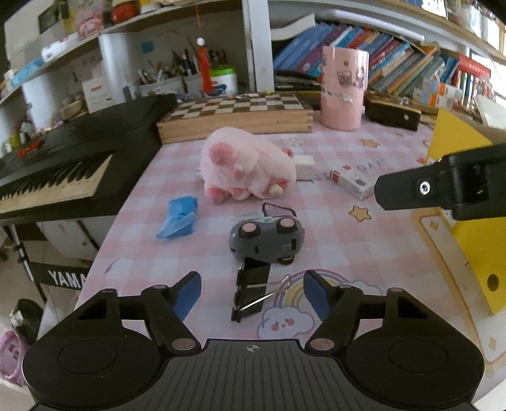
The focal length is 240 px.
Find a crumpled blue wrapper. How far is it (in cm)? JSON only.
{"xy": [179, 217], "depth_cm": 22.5}
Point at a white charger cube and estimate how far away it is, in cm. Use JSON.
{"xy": [304, 163], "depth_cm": 27.6}
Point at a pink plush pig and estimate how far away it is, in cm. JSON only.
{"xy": [247, 169], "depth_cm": 22.9}
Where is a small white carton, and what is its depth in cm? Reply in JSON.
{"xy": [351, 183], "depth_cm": 25.9}
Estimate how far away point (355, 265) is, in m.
0.194
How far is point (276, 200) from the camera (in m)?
0.266
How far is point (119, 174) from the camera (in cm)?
31.9
